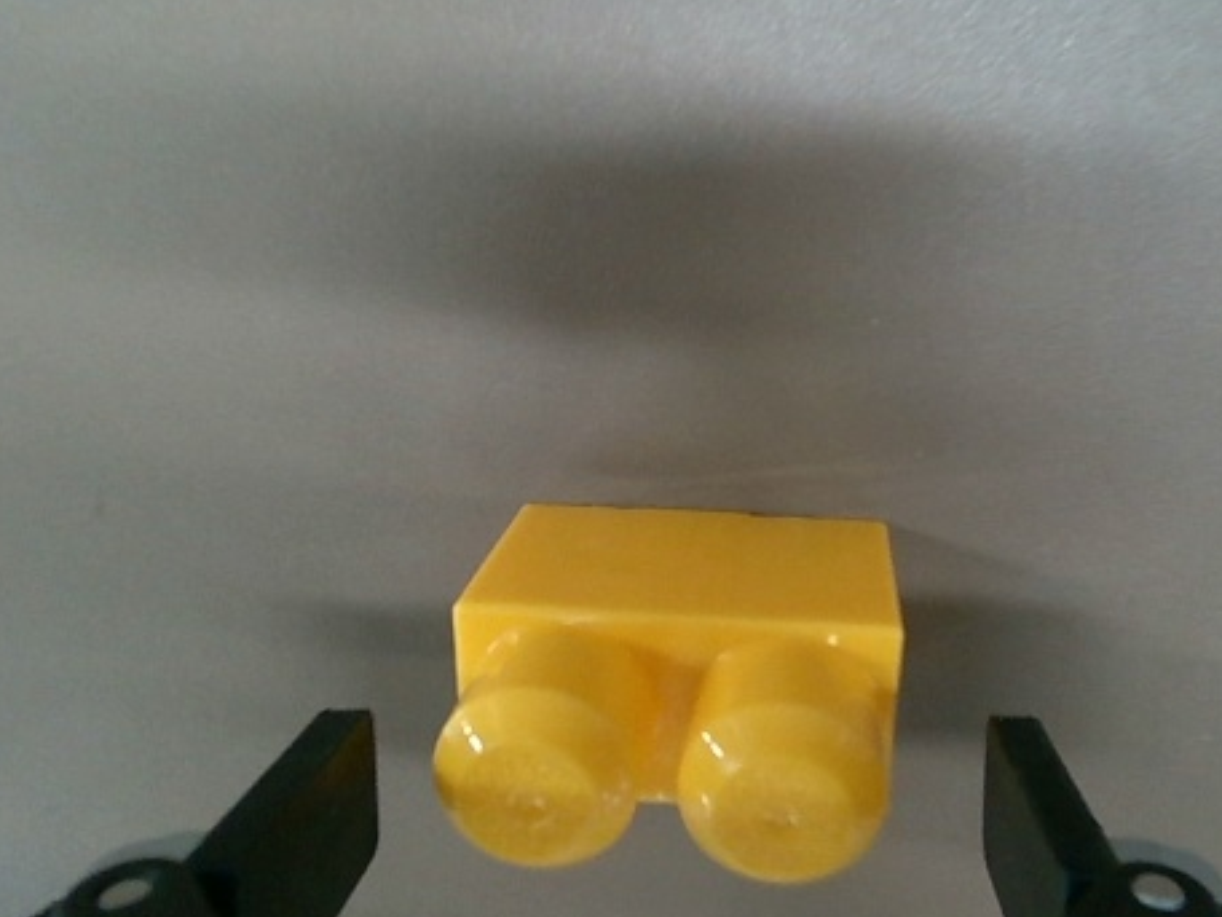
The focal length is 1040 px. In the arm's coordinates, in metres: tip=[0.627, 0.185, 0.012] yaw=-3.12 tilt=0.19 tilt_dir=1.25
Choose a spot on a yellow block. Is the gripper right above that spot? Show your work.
Yellow block: at (698, 658)
Spot straight below the gripper: (685, 739)
Offset right in the image ≈ 0.003 m
Offset up in the image ≈ 0.021 m
Image right, in the arm's axes = (cos(yaw), sin(yaw)) = (cos(-3.12), sin(-3.12)) = (-1.000, -0.022)
Image up, in the arm's axes = (-sin(yaw), cos(yaw)) = (0.022, -1.000)
Move = offset right × image right + offset up × image up = 0.003 × (-1.000, -0.022) + 0.021 × (0.022, -1.000) = (-0.003, -0.021) m
Goal = tip + move = (0.627, 0.185) + (-0.003, -0.021) = (0.624, 0.164) m
Length of the move = √((-0.003)² + (-0.021)²) = 0.021 m
Lined up (within 0.02 m)? 0.021 ≥ 0.02, so no
